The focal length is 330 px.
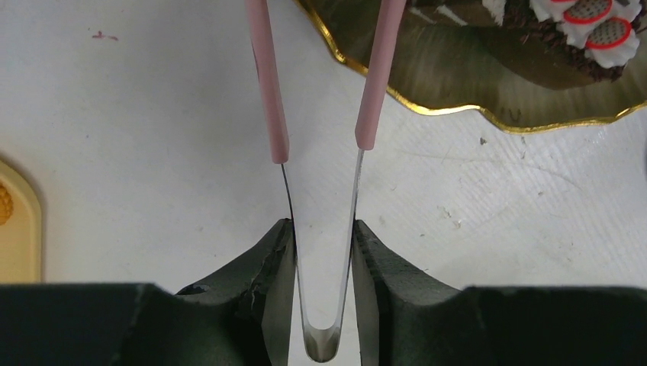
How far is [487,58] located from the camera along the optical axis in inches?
5.80

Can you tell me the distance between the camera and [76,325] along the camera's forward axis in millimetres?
31

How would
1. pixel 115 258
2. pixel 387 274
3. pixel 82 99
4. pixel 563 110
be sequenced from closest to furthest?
pixel 387 274, pixel 563 110, pixel 82 99, pixel 115 258

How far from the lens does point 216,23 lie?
15.5 cm

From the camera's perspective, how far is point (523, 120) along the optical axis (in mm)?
147

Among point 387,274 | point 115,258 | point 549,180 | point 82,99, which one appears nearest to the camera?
point 387,274

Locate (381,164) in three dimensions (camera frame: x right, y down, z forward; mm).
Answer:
(31, -13, 198)

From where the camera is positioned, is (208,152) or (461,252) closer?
(208,152)

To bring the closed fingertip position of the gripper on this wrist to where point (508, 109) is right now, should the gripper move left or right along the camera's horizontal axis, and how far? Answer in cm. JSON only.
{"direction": "right", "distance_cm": 8.2}

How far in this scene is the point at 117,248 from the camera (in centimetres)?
22.7

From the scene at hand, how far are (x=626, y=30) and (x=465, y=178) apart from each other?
4.30 inches

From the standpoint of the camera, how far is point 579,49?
0.375 feet

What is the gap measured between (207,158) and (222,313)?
0.534ft

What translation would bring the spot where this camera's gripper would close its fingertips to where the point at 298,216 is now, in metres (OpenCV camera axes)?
(-0.018, 0.002, 0.068)

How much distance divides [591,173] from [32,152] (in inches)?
13.20

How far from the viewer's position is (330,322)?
0.275 meters

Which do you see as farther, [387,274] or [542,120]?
[542,120]

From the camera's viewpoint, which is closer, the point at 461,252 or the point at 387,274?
the point at 387,274

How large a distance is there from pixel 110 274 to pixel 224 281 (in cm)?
21.5

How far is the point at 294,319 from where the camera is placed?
271 mm

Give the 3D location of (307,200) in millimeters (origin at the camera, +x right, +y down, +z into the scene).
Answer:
(-13, 9, 210)

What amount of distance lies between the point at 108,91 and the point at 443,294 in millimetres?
186

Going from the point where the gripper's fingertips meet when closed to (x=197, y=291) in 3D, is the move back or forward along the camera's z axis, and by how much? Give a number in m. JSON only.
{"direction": "back", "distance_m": 0.079}

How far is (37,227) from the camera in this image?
0.206 meters

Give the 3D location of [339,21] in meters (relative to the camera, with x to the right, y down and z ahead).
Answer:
(0.005, -0.070, 0.141)

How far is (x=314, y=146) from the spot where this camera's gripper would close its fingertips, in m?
0.059

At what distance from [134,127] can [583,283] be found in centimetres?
33.6
